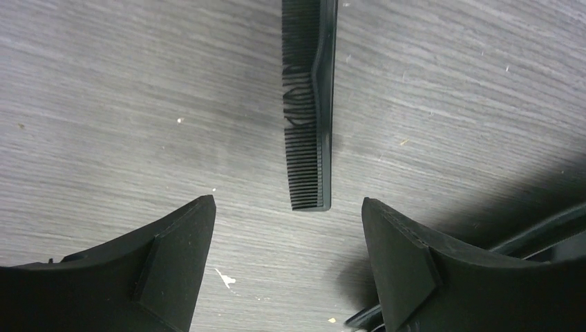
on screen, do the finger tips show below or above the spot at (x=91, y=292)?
The finger tips appear above the spot at (x=91, y=292) in the photo.

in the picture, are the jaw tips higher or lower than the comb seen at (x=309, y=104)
The jaw tips are lower in the picture.

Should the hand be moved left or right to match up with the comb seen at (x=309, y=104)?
Pretty sure it's right.

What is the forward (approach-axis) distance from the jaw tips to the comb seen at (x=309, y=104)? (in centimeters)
Around 4.0 cm forward.

